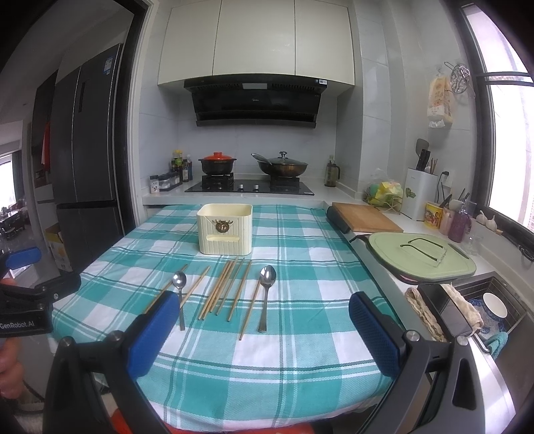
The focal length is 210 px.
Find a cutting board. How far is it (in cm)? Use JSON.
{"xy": [366, 219], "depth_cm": 71.4}
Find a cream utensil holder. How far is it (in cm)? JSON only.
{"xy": [225, 225], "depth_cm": 56.5}
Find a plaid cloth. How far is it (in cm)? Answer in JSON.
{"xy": [312, 368], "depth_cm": 27.0}
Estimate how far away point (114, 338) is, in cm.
6.1
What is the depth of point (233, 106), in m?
1.211
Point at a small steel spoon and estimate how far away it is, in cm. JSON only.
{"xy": [267, 274], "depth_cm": 49.1}
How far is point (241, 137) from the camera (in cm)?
144.2
